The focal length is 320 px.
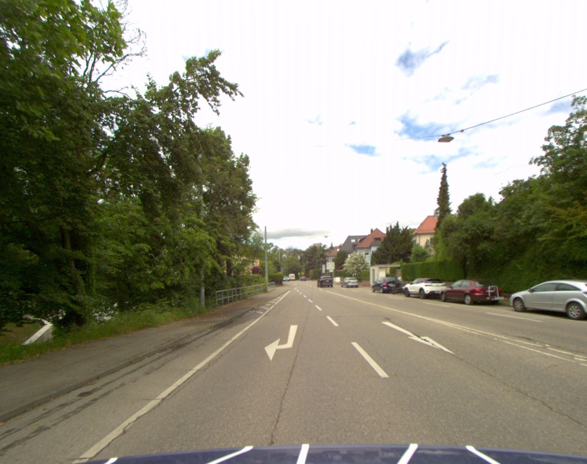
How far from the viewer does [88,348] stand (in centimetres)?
803

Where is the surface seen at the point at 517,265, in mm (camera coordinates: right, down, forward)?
(12981, 1985, 18004)

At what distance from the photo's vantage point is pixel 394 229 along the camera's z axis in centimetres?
5083

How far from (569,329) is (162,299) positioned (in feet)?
48.9

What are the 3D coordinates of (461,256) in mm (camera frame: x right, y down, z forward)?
(11418, 1684, 21343)

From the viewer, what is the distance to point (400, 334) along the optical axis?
28.9 ft

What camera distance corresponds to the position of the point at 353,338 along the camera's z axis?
27.4 ft

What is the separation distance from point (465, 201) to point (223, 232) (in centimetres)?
1543

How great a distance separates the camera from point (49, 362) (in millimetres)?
6624

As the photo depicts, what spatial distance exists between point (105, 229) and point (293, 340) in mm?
6211

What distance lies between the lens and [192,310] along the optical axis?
47.8 feet

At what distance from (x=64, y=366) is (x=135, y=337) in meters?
3.20

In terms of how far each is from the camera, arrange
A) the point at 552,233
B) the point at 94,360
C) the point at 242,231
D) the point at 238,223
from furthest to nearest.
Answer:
the point at 242,231 > the point at 238,223 > the point at 552,233 > the point at 94,360

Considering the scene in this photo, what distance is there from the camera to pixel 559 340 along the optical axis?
7.50 m

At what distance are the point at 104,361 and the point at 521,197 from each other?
70.5 feet

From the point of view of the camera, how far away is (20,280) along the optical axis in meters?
8.81

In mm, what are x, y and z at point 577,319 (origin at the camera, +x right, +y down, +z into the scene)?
(9944, 3038, 10455)

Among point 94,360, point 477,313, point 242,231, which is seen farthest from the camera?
point 242,231

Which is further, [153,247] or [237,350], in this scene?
[153,247]

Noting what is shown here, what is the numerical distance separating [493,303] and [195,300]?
52.2 ft

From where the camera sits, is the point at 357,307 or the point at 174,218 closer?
the point at 174,218

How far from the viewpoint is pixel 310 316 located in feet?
45.2
